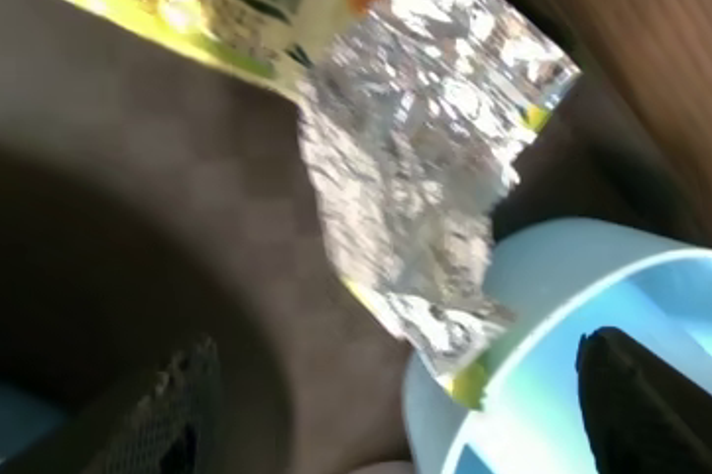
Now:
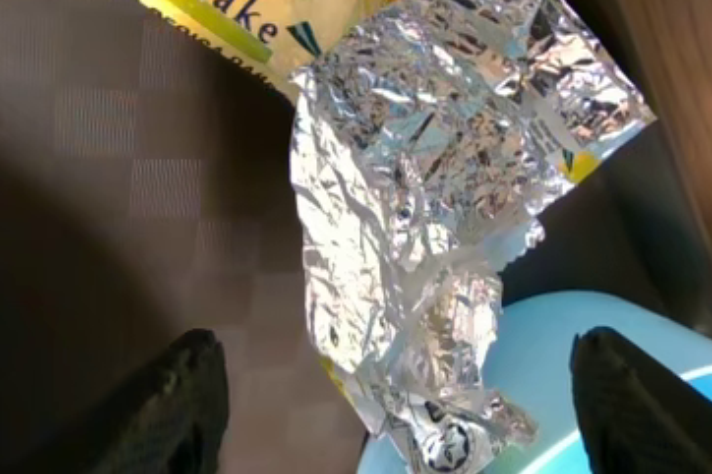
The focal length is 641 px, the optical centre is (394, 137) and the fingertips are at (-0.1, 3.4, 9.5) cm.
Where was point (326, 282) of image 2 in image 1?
[341, 230]
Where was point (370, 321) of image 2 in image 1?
[380, 255]
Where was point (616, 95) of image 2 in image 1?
[550, 57]
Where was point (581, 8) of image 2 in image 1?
out of view
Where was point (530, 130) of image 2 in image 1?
[489, 95]
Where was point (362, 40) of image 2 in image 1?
[343, 50]
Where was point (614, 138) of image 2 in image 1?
[557, 91]
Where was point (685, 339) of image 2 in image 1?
[645, 245]
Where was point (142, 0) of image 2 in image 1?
[181, 52]
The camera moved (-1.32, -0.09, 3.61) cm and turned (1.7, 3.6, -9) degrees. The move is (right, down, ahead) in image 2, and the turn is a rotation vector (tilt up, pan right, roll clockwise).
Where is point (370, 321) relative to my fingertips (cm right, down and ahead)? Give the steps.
In image 1: (380, 255)
Lens distortion: small
Without the rotation = (380, 255) rotated by (-1.7, -3.6, 9) degrees = (320, 268)
Shift in y = 268 - 321 = -53 px
Pixels from centre = 268 - 137 = 131 px
Depth = (focal length * move down - pixels from centre * move ahead) / shift = (641 * (-0.09) - 131 * 3.61) / (-53) = (-57.69 - 472.91) / (-53) = -530.6 / (-53) = 10.0 cm
Right of the camera = (x - centre x) * depth / focal length = (370 - 394) * 10.0 / 641 = -0.4 cm
Down from the camera = (y - centre y) * depth / focal length = (321 - 137) * 10.0 / 641 = 2.9 cm
Offset = (right, down, depth) - fingertips = (-0.4, 2.9, 10.0) - (-0.1, 3.4, 9.5) = (-0.3, -0.5, 0.5) cm
Between the fingers? maybe
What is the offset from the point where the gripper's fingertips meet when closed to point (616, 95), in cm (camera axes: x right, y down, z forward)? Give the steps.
In image 1: (550, 57)
Lens distortion: small
Without the rotation = (550, 57) rotated by (-1.7, -3.6, 9) degrees = (517, 99)
Shift in x = 517 - 616 = -99 px
Pixels from centre = 517 - 394 = 123 px
Depth = (focal length * move right - pixels from centre * move ahead) / shift = (641 * (-1.32) - 123 * 3.61) / (-99) = (-846.12 - 444.03) / (-99) = -1290.15 / (-99) = 13.0 cm
Right of the camera = (x - centre x) * depth / focal length = (616 - 394) * 13.0 / 641 = 4.5 cm
Down from the camera = (y - centre y) * depth / focal length = (95 - 137) * 13.0 / 641 = -0.9 cm
Offset = (right, down, depth) - fingertips = (4.5, -0.9, 13.0) - (-0.1, 3.4, 9.5) = (4.6, -4.3, 3.5) cm
Between the fingers? no
